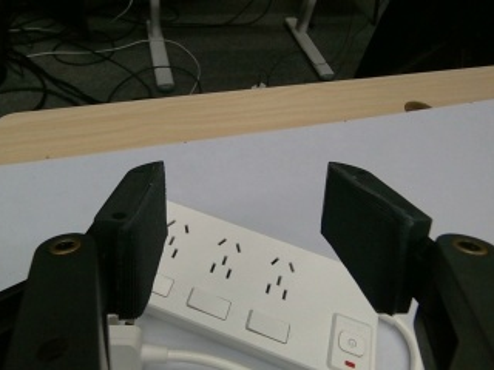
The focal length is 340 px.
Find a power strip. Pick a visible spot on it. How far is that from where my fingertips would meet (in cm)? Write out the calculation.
Where the fingertips would meet: pixel (250, 207), depth ≈ 11.4 cm
Power strip: pixel (247, 290), depth ≈ 24.4 cm
Forward = object depth − fingertip depth = 24.4 − 11.4 = 13.0 cm
Right of the fingertips ≈ 0.9 cm
Down from the fingertips ≈ 7.0 cm
Distance = √(forward² + right² + down²) = √(13.0² + 0.9² + 7.0²) = 14.8 cm
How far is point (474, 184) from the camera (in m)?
0.366
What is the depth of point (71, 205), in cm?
29.7
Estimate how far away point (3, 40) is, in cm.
117.8
